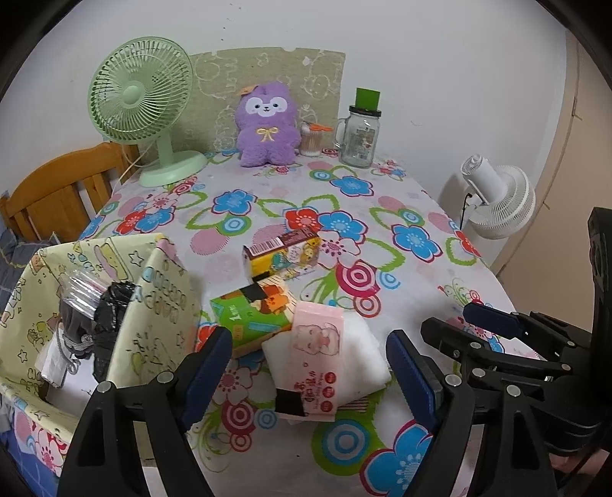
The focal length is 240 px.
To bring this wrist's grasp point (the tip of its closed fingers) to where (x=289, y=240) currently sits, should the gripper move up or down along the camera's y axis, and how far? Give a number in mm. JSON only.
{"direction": "up", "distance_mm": 59}

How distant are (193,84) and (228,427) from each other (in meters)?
0.67

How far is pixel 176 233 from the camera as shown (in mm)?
296

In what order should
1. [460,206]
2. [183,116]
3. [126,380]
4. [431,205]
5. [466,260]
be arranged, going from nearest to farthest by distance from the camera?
[126,380] → [466,260] → [431,205] → [183,116] → [460,206]

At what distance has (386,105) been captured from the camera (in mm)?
515

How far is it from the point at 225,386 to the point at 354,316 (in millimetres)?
124

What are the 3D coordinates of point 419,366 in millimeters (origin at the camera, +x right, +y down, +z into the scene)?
(44, 39, 80)

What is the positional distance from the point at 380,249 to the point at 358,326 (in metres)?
0.14

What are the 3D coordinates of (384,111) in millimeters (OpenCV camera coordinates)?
(212, -435, 530)

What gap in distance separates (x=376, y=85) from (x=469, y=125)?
1.225ft

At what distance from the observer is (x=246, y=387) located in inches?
6.65

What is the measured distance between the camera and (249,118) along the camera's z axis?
419 millimetres

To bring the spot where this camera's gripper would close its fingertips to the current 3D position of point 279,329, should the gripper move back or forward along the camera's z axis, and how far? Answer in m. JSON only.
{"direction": "forward", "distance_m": 0.055}

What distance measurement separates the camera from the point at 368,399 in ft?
0.55

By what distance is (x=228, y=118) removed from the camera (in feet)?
1.61

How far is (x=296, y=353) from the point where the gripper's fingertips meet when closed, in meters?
0.04

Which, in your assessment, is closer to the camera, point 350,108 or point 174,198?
point 174,198

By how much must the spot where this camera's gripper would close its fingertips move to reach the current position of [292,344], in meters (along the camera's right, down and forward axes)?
(-0.011, 0.022, 0.035)

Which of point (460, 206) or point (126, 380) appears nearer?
point (126, 380)

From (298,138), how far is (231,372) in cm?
47.6

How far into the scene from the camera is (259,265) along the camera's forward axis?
209 mm

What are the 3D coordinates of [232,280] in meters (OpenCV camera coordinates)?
(-0.082, 0.015, 0.245)

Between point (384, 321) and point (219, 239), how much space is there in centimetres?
22.3

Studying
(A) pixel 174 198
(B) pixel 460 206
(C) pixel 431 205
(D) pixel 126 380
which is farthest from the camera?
(B) pixel 460 206

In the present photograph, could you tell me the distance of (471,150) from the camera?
24.56 inches

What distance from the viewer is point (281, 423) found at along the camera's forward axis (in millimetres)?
151
